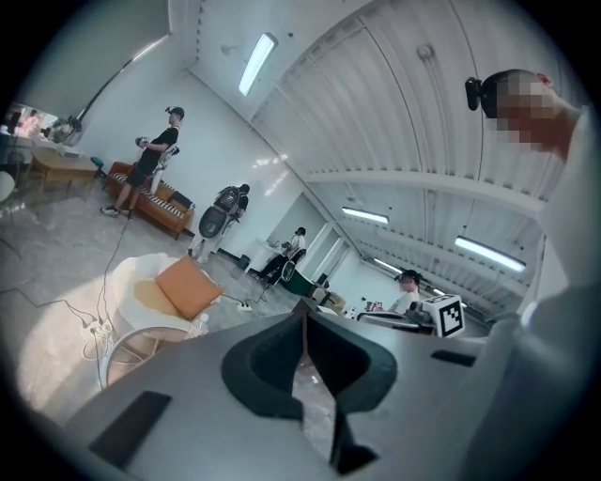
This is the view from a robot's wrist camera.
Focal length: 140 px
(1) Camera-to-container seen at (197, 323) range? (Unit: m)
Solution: About 0.49 m
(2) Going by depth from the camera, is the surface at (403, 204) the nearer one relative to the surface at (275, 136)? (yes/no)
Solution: Yes
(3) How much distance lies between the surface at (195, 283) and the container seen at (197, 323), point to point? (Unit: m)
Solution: About 0.71 m
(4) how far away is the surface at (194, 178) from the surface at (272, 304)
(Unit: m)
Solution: About 3.03 m
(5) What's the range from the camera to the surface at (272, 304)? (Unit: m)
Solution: About 2.54 m
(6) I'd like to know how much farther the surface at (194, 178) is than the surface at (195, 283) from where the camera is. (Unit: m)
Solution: About 1.34 m
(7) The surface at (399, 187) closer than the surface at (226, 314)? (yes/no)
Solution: No
